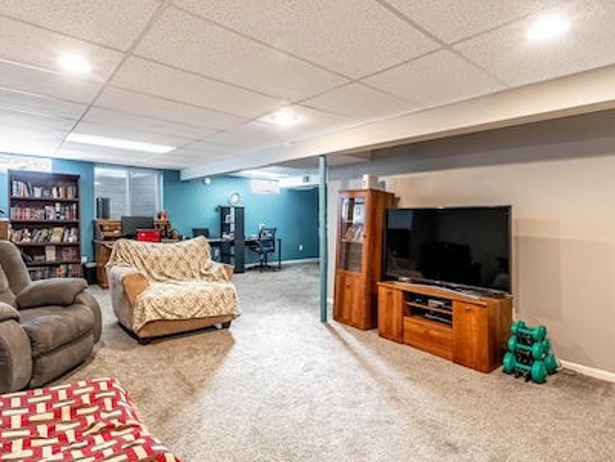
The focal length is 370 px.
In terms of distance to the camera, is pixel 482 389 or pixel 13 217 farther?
pixel 13 217

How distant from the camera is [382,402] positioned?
2.56 meters

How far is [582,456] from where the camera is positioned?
2019mm

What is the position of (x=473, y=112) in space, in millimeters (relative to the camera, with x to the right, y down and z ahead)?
(1272, -918, 2877)

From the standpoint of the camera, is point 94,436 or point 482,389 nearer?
point 94,436

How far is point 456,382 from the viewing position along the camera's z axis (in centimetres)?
289

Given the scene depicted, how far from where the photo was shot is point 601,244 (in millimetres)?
2955

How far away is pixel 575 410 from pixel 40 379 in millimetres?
3573

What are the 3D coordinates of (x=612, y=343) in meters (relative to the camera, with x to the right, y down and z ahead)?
(2.33, 0.85, 2.94)

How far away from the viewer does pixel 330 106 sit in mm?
3089

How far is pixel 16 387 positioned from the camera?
238 cm

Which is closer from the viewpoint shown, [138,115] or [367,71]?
[367,71]

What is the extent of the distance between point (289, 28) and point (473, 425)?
2444 millimetres

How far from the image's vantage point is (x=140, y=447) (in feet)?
3.89

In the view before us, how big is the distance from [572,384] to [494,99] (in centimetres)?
222

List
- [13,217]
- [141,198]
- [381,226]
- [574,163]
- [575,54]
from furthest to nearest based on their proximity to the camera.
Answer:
1. [141,198]
2. [13,217]
3. [381,226]
4. [574,163]
5. [575,54]

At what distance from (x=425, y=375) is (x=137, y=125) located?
3.55 metres

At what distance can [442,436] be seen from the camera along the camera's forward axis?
2181mm

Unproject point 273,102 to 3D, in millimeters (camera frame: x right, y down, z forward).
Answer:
(-276, -1042, 2969)

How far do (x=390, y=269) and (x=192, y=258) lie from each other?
2344 millimetres

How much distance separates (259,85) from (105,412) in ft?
6.88

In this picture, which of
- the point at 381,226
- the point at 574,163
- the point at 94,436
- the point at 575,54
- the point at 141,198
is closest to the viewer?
the point at 94,436

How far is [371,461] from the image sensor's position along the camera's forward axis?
1958 millimetres
